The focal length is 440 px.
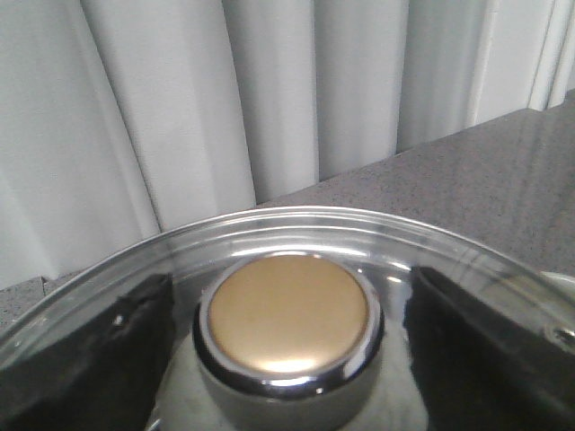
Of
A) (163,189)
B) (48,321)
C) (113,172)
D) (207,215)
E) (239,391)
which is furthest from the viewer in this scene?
(207,215)

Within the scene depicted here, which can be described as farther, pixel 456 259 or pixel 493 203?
pixel 493 203

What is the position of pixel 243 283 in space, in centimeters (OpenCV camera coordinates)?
(-1.1, 2.2, 11.2)

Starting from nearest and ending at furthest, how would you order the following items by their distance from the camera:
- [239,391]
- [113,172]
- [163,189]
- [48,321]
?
[239,391], [48,321], [113,172], [163,189]

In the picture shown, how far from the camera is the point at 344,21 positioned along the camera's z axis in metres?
0.480

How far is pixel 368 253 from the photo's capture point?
21.4 cm

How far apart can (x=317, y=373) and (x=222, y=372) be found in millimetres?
20

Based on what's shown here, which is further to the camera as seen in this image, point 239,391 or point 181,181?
point 181,181

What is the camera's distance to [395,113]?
548 millimetres

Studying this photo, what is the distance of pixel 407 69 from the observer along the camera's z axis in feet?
1.792

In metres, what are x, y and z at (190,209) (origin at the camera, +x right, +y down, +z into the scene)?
(-0.099, 0.012, 0.452)

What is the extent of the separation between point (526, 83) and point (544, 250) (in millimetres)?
341

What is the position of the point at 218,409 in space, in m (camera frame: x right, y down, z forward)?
(-0.016, 0.048, 0.101)

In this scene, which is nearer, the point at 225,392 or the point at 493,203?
the point at 225,392

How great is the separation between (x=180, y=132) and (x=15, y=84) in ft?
0.434

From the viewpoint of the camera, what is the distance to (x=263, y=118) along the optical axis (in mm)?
479

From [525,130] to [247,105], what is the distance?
0.390 meters

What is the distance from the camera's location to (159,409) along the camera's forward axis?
11.2 cm

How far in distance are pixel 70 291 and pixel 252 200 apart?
1.002ft

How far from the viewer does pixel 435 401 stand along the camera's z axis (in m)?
0.099

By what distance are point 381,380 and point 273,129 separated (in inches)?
15.48

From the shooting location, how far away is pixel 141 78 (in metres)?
0.375

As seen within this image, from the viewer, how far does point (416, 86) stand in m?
0.583
